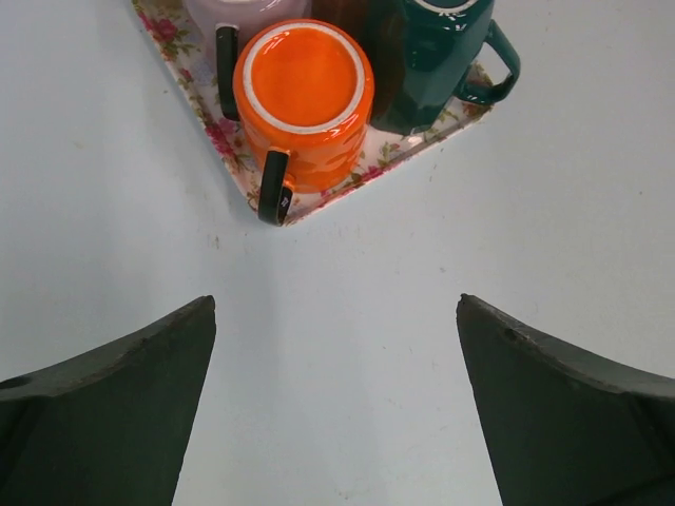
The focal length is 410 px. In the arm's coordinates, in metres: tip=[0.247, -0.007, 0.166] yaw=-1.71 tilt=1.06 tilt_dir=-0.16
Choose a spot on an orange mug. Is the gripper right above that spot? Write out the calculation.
Orange mug: at (303, 83)
Spot straight below the gripper: (330, 317)
Error right in the image ≈ -0.016 m
Error up in the image ≈ 0.132 m
Image right, in the arm's axes = (cos(yaw), sin(yaw)) = (cos(-1.71), sin(-1.71)) = (-0.139, -0.990)
Image up, in the arm's axes = (-sin(yaw), cos(yaw)) = (0.990, -0.139)
Move = error right · image right + error up · image up = -0.016 · (-0.139, -0.990) + 0.132 · (0.990, -0.139) = (0.133, -0.003) m
Goal = tip + move = (0.247, -0.007) + (0.133, -0.003) = (0.380, -0.010) m
Distance to move = √(0.133² + (-0.003)²) = 0.133 m
Lined up (within 0.02 m)? 0.133 ≥ 0.02, so no
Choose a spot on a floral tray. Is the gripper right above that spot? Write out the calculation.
Floral tray: at (176, 37)
Spot straight below the gripper: (330, 317)
Error right in the image ≈ -0.123 m
Error up in the image ≈ 0.221 m
Image right, in the arm's axes = (cos(yaw), sin(yaw)) = (cos(-1.71), sin(-1.71)) = (-0.139, -0.990)
Image up, in the arm's axes = (-sin(yaw), cos(yaw)) = (0.990, -0.139)
Move = error right · image right + error up · image up = -0.123 · (-0.139, -0.990) + 0.221 · (0.990, -0.139) = (0.236, 0.091) m
Goal = tip + move = (0.247, -0.007) + (0.236, 0.091) = (0.483, 0.084) m
Distance to move = √(0.236² + 0.091²) = 0.253 m
Lined up (within 0.02 m)? 0.253 ≥ 0.02, so no
